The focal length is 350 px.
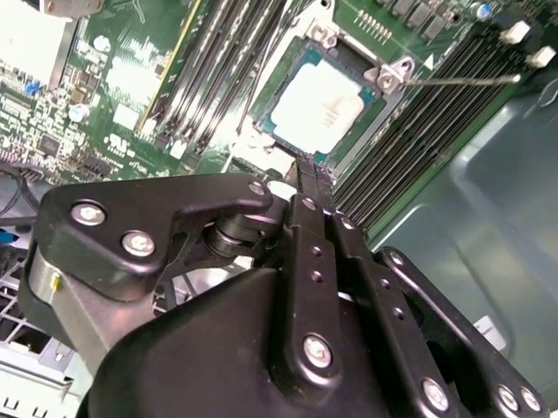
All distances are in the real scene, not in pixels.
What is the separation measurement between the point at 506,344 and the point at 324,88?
0.486 ft

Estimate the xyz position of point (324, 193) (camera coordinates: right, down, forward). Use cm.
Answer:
(1.9, -0.6, 14.2)

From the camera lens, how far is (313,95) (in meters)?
0.196

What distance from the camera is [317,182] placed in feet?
0.483

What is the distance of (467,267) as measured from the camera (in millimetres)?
174

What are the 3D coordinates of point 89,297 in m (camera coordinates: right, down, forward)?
(-0.036, 0.017, 0.067)

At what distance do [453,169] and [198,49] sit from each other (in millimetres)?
168

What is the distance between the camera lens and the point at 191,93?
0.202 metres

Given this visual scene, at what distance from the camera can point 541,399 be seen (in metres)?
0.085

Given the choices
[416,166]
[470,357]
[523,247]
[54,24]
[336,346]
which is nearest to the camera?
[336,346]

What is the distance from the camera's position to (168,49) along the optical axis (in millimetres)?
194

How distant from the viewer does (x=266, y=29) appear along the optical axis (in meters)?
0.186

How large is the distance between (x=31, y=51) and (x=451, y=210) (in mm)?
251

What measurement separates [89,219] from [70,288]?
0.014m

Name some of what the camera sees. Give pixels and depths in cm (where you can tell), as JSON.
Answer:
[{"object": "socket", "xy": [348, 55], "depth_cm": 19.2}, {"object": "cpu", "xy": [323, 101], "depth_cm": 19.8}, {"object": "wire lever", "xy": [457, 80]}]

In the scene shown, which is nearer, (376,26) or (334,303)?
(334,303)

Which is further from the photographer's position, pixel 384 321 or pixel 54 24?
pixel 54 24

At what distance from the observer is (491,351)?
93mm
